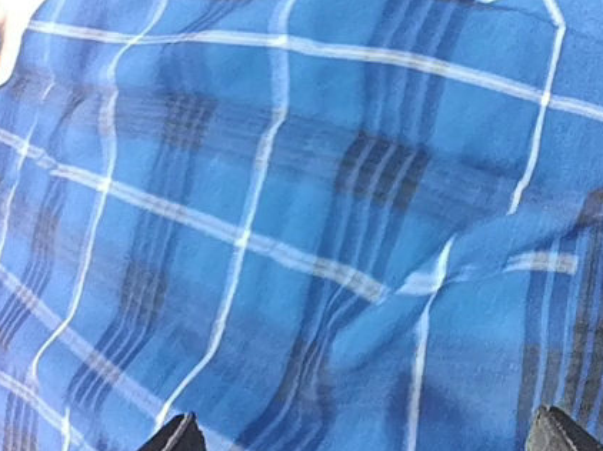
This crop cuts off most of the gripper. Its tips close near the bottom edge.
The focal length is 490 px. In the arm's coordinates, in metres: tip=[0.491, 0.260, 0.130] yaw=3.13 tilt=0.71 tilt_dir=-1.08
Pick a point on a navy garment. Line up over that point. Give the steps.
Navy garment: at (389, 153)
Going straight down, the gripper lands at: (469, 354)
Offset right in the picture ~ -0.032 m
Offset up in the picture ~ 0.092 m
Picture right, in the arm's axes = (cos(yaw), sin(yaw)) = (cos(3.13), sin(3.13)) = (-1.000, 0.012)
Picture up, in the arm's axes = (-sin(yaw), cos(yaw)) = (-0.012, -1.000)
Move = offset right * picture right + offset up * picture up = -0.032 * (-1.000, 0.012) + 0.092 * (-0.012, -1.000) = (0.031, -0.092) m
Target = tip + move = (0.491, 0.260) + (0.031, -0.092) = (0.522, 0.168) m
Length of the move = sqrt(0.031**2 + (-0.092)**2) = 0.097 m
Lined up already (within 0.02 m)? 0.097 >= 0.02, so no
